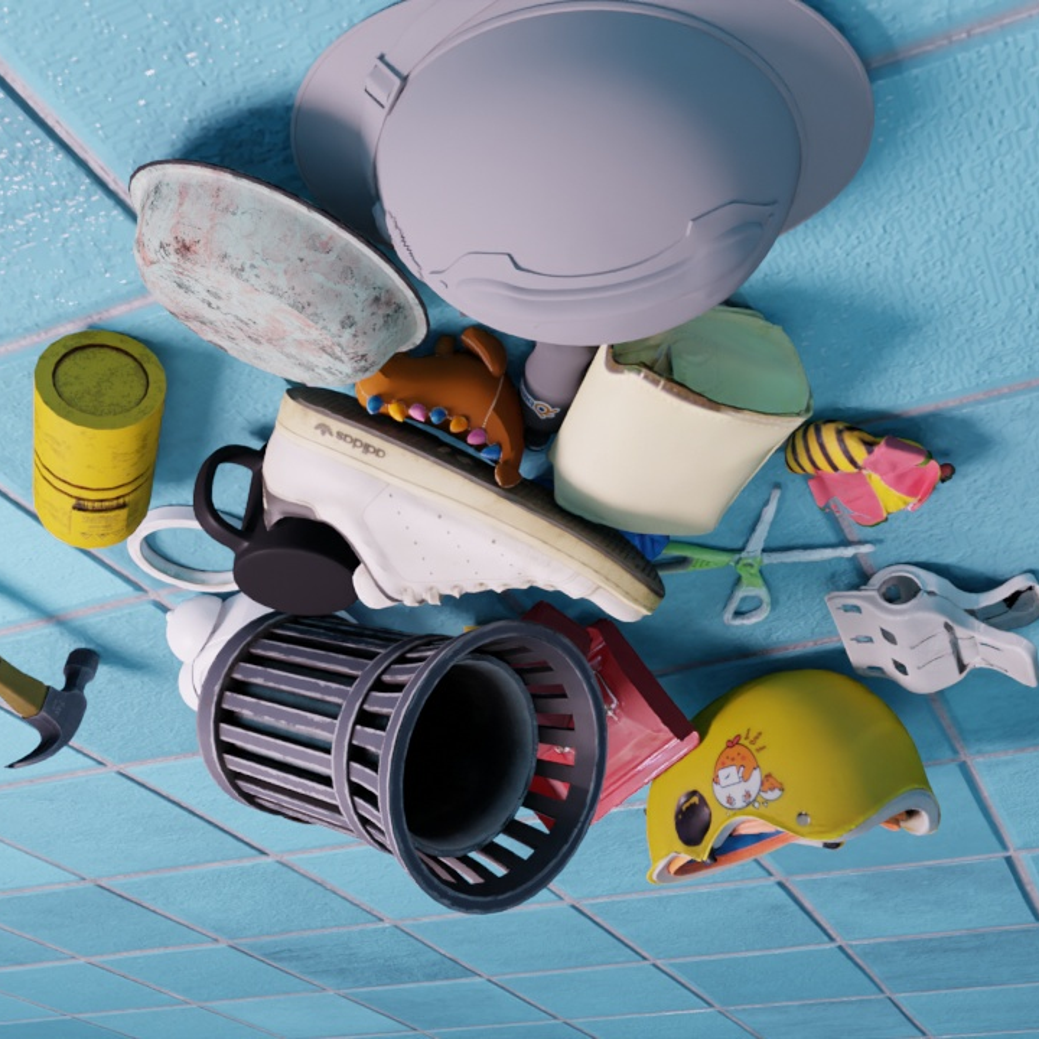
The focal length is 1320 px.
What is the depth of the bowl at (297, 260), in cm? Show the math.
Edge pixels: (132, 174), (418, 345)
True size across the view ~ 16.2 cm
Apparent size = sqrt((418 - 132)**2 + (345 - 174)**2) = 333 px
Depth = focal length * true size / apparent size = 1320 * 16.2 / 333 = 64.2 cm
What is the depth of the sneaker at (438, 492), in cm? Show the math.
Edge pixels: (270, 433), (651, 613)
True size across the view ~ 23.9 cm
Apparent size = sqrt((651 - 270)**2 + (613 - 433)**2) = 421 px
Depth = focal length * true size / apparent size = 1320 * 23.9 / 421 = 74.9 cm
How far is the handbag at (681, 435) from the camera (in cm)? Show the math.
Edge pixels: (563, 420), (807, 420)
True size across the view ~ 13.2 cm
Apparent size = 807 - 563 = 244 px
Depth = focal length * true size / apparent size = 1320 * 13.2 / 244 = 71.4 cm
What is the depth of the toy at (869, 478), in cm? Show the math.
Edge pixels: (790, 435), (949, 479)
True size across the view ~ 9.9 cm
Apparent size = sqrt((949 - 790)**2 + (479 - 435)**2) = 165 px
Depth = focal length * true size / apparent size = 1320 * 9.9 / 165 = 79.2 cm
